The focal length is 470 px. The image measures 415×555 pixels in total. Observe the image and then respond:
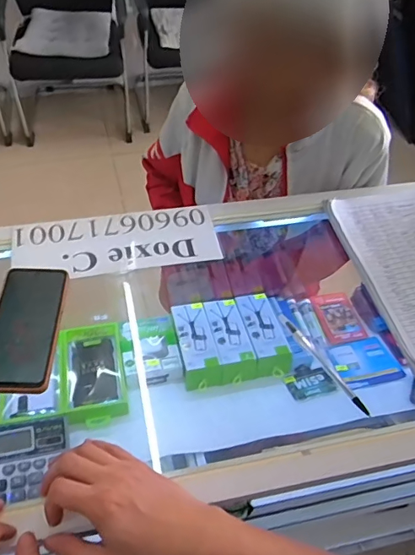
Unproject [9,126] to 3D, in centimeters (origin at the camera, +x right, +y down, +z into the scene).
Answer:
(-102.7, -78.3, 244.9)

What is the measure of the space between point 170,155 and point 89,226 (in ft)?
0.960

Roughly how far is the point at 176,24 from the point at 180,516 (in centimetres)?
246.2

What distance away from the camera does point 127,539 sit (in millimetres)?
384

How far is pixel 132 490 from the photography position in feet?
1.340

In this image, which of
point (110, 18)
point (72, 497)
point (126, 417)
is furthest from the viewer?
point (110, 18)

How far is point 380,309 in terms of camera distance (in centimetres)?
61.2

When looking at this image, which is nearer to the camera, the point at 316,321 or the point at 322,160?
the point at 322,160

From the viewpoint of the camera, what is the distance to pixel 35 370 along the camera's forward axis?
20.25 inches

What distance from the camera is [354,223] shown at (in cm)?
69.2

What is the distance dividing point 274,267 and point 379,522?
0.782m

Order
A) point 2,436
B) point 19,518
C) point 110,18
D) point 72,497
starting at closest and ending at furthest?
point 72,497, point 19,518, point 2,436, point 110,18

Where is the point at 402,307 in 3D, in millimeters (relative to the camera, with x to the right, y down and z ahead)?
(248, 38, 606)

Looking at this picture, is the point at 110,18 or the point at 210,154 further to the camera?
the point at 110,18

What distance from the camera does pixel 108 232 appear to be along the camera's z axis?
0.658m

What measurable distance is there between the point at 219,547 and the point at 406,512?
1019mm

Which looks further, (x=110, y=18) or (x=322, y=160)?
(x=110, y=18)

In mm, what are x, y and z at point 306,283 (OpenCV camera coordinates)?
(211, 13, 1014)

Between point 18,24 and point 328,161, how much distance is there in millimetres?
2154

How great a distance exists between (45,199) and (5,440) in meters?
1.667

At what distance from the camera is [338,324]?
0.920 metres

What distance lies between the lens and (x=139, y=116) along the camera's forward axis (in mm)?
2626

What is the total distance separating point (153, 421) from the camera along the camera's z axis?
0.787 m
